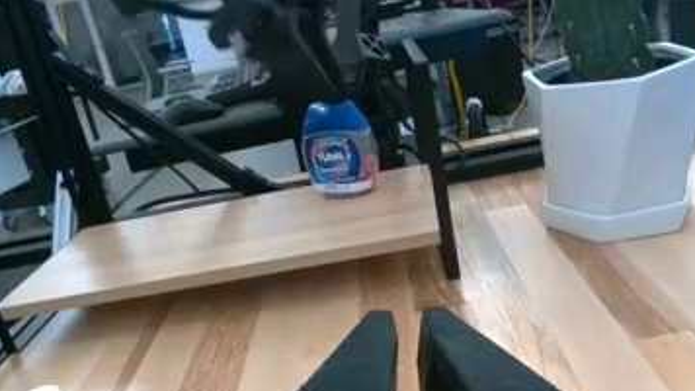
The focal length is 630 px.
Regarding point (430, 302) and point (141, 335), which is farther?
point (141, 335)

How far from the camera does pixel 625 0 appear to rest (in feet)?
1.62

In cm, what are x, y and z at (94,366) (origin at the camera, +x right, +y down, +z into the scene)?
(-22.5, 15.2, 54.9)

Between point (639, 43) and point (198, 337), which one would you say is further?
point (198, 337)

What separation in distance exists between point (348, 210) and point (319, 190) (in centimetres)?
6.4

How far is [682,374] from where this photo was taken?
1.205 ft

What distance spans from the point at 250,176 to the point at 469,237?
30.7 cm

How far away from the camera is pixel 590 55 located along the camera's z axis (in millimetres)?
520

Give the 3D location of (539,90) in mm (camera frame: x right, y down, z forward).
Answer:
(158, -85, 524)

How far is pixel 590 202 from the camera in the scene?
1.752 ft

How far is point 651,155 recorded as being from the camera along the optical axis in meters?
0.51

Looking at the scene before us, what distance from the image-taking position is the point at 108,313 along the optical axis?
2.140ft

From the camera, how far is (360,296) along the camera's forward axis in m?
0.57

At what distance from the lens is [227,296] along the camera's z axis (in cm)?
63.1

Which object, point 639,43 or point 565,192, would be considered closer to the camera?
point 639,43

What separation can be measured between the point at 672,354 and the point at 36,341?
0.57m

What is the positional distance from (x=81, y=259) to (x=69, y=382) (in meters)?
0.17

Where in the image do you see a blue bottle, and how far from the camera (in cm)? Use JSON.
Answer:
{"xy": [340, 149], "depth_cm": 66.6}
